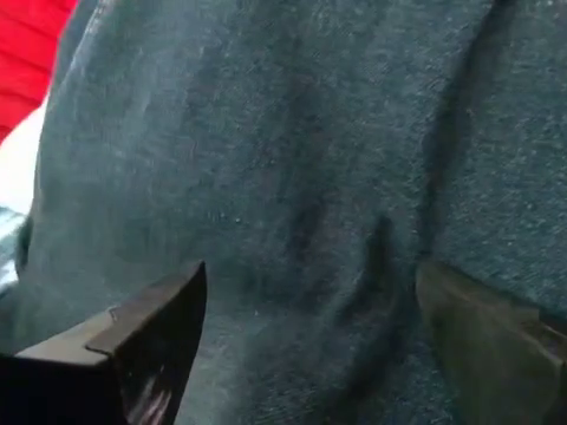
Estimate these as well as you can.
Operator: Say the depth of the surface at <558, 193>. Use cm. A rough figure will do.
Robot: ~8 cm
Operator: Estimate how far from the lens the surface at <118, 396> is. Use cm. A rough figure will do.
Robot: ~6 cm
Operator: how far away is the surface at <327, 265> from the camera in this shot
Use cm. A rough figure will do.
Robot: ~11 cm
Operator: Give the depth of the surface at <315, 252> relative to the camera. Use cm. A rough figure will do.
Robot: ~11 cm
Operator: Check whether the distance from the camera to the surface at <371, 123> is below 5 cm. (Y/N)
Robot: N
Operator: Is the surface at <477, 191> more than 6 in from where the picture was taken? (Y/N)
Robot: N
